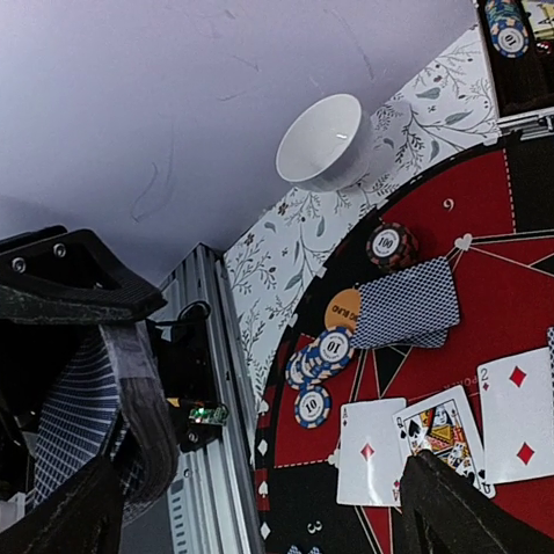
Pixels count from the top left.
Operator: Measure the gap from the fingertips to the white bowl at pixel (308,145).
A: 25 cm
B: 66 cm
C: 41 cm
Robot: C: 41 cm
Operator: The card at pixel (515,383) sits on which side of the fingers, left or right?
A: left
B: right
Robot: B: right
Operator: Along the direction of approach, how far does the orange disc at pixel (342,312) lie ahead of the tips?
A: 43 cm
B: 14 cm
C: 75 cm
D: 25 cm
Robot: D: 25 cm
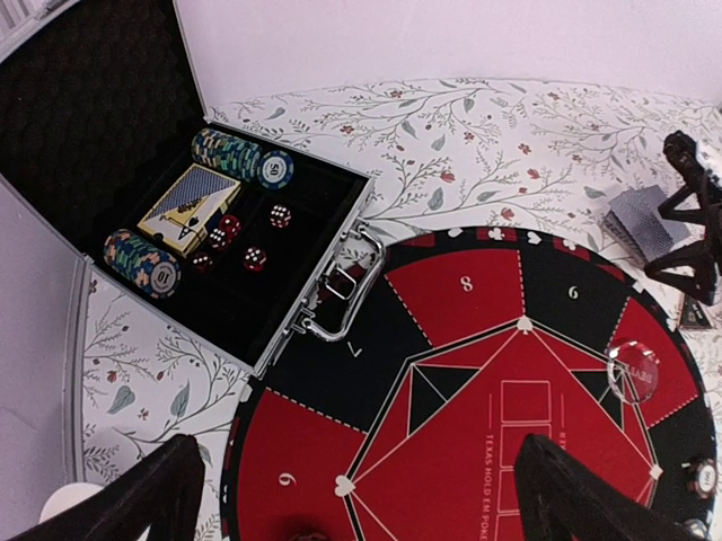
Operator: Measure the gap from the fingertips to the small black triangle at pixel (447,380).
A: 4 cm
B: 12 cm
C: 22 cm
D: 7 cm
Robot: C: 22 cm
